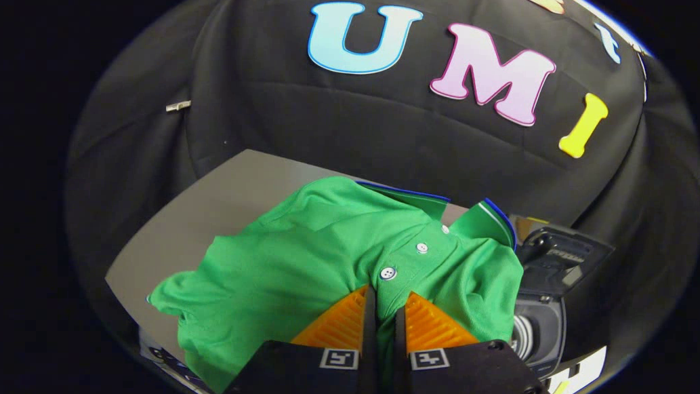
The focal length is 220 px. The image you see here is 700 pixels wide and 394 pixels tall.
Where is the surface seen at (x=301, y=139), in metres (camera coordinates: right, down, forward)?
(-0.191, -0.247, 0.788)

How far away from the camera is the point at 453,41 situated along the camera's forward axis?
1.446 feet

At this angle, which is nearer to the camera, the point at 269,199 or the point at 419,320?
the point at 419,320

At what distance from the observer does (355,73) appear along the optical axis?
590 mm

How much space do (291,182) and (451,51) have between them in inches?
25.43

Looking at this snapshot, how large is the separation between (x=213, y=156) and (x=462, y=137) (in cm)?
106.1

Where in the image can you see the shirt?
(328, 256)

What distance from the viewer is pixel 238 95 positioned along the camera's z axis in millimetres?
706

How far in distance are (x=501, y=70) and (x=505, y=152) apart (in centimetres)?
34.6

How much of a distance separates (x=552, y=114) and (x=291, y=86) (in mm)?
947

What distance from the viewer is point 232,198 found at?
256mm

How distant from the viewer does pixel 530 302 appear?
35.8cm

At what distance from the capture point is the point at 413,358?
58 mm

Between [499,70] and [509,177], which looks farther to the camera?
[509,177]

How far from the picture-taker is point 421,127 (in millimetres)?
665

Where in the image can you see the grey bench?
(219, 209)

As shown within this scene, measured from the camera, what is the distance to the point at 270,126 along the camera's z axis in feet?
2.552

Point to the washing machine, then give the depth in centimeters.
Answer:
(545,304), 33.2 centimeters

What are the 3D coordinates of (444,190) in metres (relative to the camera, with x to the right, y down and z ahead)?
(0.369, -0.028, 0.798)
